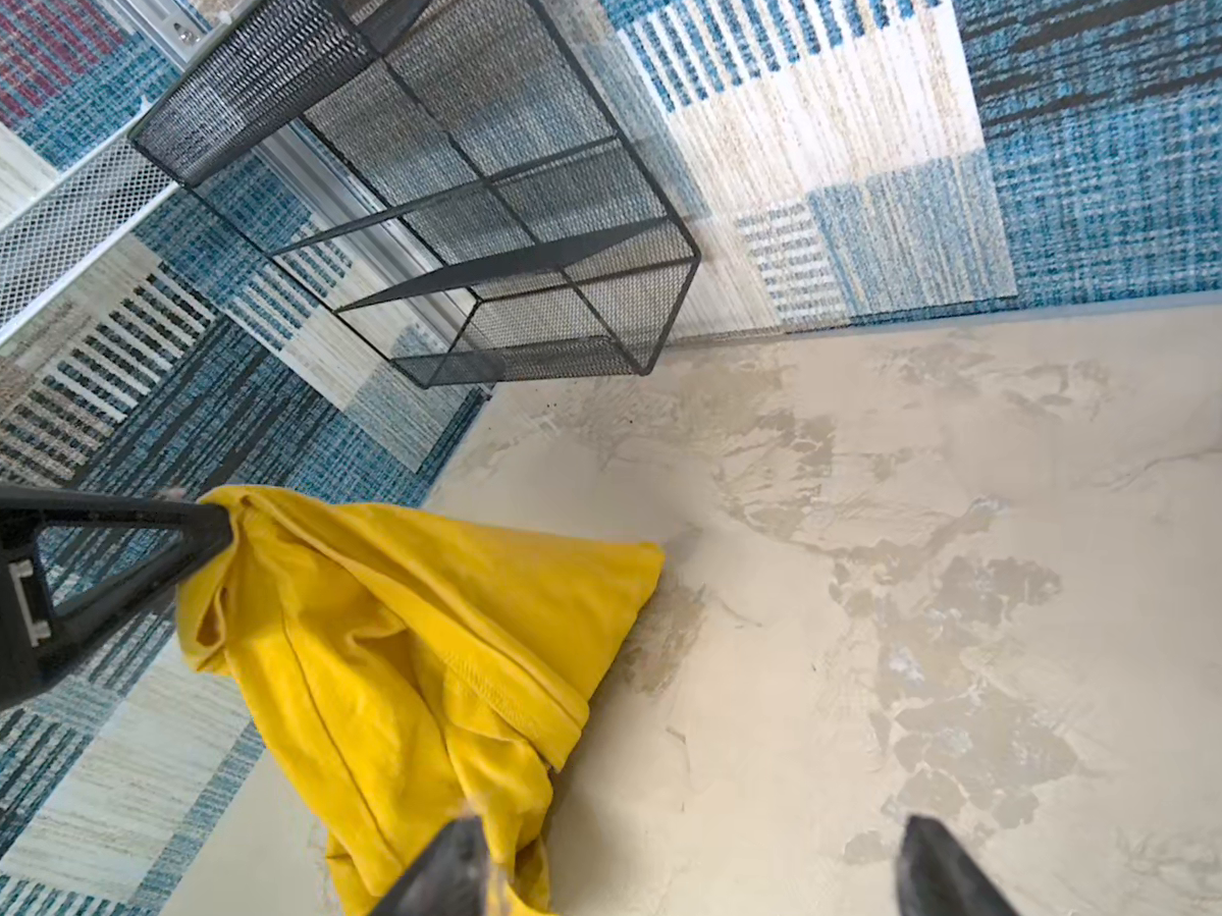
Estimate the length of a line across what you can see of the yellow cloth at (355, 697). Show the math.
True size ≈ 19.1 cm
Opposite edges: (182, 650), (570, 756)
Apparent size = √((570 − 182)² + (756 − 650)²) = 402 px
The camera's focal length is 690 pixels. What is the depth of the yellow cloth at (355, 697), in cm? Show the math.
Depth = focal length × true size ÷ apparent size = 690 × 19.1 ÷ 402 = 32.8 cm
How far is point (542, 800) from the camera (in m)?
0.373
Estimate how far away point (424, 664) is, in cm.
34.9
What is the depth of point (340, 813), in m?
0.332
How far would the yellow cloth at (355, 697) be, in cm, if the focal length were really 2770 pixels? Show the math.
Depth = focal length × true size ÷ apparent size = 2770 × 19.1 ÷ 402 = 131.6 cm
